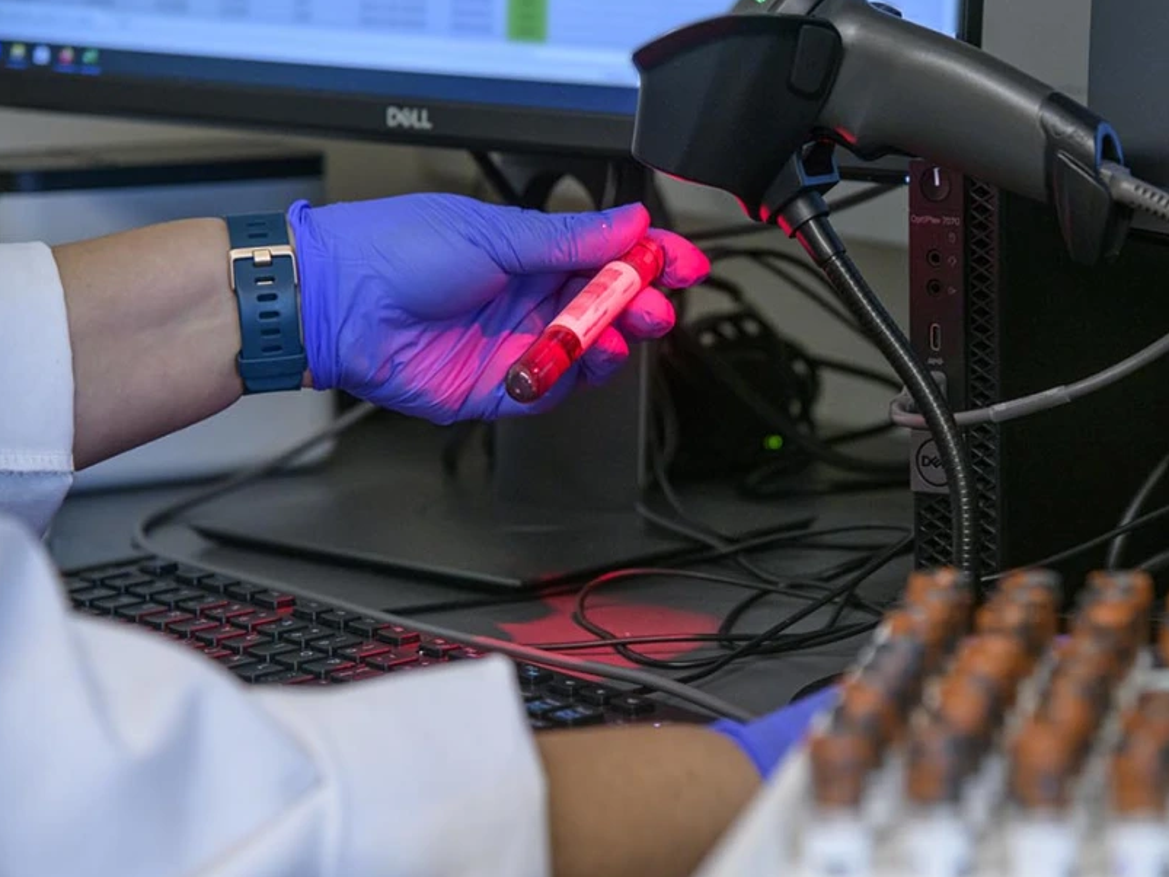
Can you tell how much farther the camera is from the purple nitrile glove near x=463, y=296 than from pixel x=984, y=679 in m? Round it. Return JSON.
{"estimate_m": 0.5}

Quick one: depth of the monitor stand near x=530, y=474 in m? Round it. Return JSON.
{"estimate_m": 1.5}

camera to the dell optiplex tower near x=1043, y=344 distance pls
(in m) Round it. Return JSON.
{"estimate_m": 1.2}

How far back from the lens is the black keyboard near x=323, y=640 in m? Round it. Return JSON.
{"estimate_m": 1.2}

How far are the purple nitrile glove near x=463, y=296 and the handheld barcode scanner near x=866, y=105 from each other in m? Round it. Return JSON.
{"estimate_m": 0.3}

Work out which of pixel x=539, y=32 and the handheld barcode scanner near x=866, y=105 is closer to the camera. Return JSON.
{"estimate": "handheld barcode scanner near x=866, y=105"}

In this picture, how far from the camera is pixel x=184, y=784 in m? Round it. Return JSON.
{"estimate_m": 0.9}

